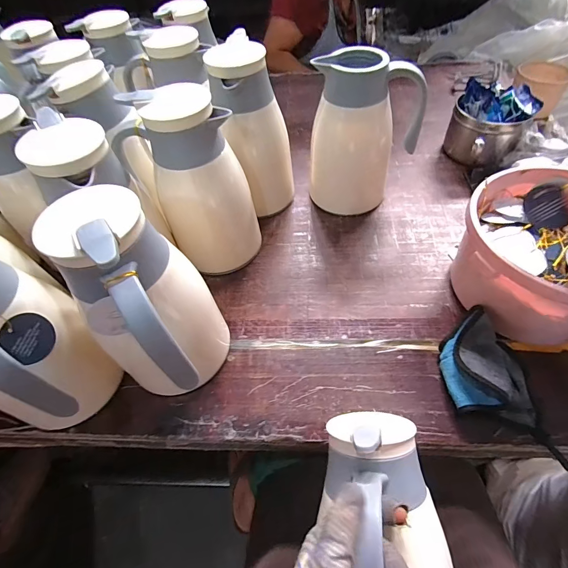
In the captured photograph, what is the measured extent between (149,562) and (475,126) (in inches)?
47.68

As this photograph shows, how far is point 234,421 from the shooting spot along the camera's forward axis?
1.404ft

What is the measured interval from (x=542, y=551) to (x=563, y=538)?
0.062m

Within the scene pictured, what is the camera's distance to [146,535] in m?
0.889

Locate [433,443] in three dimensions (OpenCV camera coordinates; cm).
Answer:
(17.2, 18.2, 40.2)

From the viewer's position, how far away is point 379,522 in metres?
0.261

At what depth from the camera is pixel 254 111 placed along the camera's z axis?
0.519 m

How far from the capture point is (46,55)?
0.528 m

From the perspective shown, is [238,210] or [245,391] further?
[238,210]

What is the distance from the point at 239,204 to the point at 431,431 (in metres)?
0.384

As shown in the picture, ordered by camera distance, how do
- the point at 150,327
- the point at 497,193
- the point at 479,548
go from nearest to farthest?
1. the point at 150,327
2. the point at 479,548
3. the point at 497,193

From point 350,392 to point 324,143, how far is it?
38.6cm

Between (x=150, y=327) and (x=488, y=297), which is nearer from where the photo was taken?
(x=150, y=327)

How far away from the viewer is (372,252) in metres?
0.581

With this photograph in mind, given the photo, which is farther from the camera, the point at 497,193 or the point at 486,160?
the point at 486,160

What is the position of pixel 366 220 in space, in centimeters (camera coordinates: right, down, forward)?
(14.8, -11.3, 62.9)

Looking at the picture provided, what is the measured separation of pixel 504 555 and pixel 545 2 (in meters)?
1.432

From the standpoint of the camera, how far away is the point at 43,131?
381mm

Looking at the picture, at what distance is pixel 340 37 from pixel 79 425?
141.3 cm

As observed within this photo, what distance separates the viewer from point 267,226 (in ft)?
2.063

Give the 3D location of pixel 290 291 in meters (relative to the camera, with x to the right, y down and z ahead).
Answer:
(0.010, 0.012, 0.540)

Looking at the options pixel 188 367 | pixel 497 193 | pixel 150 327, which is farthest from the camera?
pixel 497 193

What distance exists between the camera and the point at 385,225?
0.619 metres
